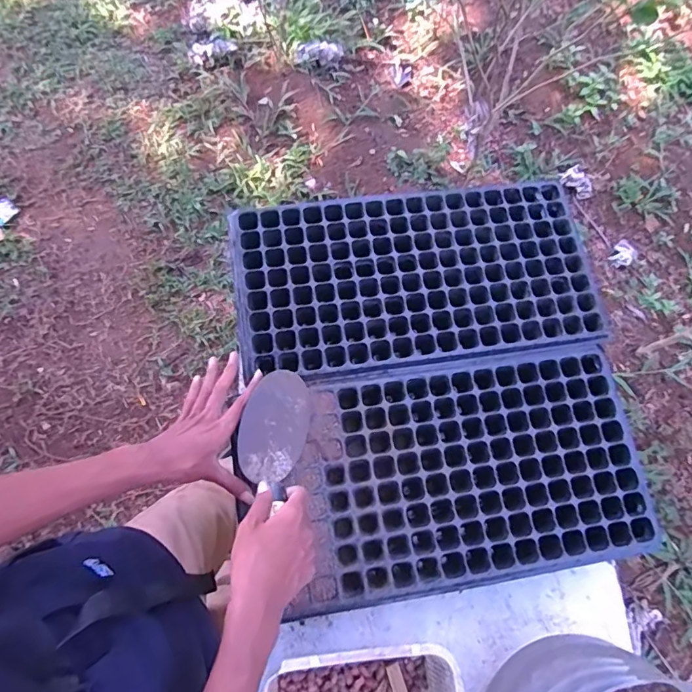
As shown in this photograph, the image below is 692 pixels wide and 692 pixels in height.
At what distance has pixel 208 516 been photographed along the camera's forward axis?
72.1 cm

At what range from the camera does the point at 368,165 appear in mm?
1621

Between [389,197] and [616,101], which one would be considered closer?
[389,197]

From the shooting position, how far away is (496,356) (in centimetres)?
68.1

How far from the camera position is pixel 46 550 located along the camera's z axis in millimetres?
482

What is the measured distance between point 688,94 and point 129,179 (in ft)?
6.83

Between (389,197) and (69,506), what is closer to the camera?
(69,506)

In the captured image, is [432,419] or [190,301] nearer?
[432,419]

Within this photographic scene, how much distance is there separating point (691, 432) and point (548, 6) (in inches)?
62.58

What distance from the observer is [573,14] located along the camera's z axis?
1837 millimetres

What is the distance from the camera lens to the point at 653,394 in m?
1.38

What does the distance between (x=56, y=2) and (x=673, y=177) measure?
7.854ft

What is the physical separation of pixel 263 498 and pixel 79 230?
58.76 inches

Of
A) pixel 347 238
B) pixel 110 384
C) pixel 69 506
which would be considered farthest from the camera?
pixel 110 384

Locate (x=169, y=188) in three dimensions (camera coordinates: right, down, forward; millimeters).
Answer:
(-602, -537, 1657)

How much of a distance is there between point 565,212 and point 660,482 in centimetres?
93.4

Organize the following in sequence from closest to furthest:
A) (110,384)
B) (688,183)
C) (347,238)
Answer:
(347,238) < (110,384) < (688,183)

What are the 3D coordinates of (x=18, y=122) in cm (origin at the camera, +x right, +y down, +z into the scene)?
(-119.9, -81.8, 177.7)

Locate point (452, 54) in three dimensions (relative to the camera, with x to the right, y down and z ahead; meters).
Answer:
(0.415, -1.135, 1.895)

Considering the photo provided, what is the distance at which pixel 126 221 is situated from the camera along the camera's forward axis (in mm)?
1648

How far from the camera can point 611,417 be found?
2.180ft

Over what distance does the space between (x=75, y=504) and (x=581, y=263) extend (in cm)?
72.7

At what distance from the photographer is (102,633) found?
0.39 meters
